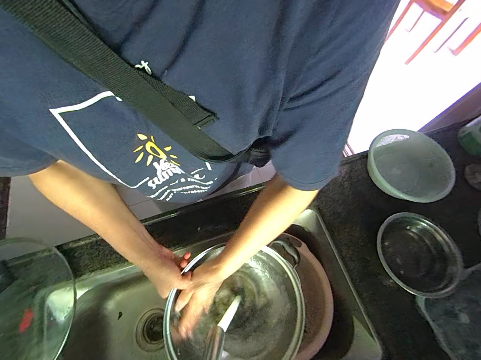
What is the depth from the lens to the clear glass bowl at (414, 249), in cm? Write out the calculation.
Edges: (378, 256), (462, 256)
Actual size across the line of sight ≈ 20.6 cm
Apparent size = 462 - 378 = 84 px
Focal length ≈ 210 px
Depth = focal length · actual size / apparent size = 210 · 20.6 / 84 = 51.5 cm
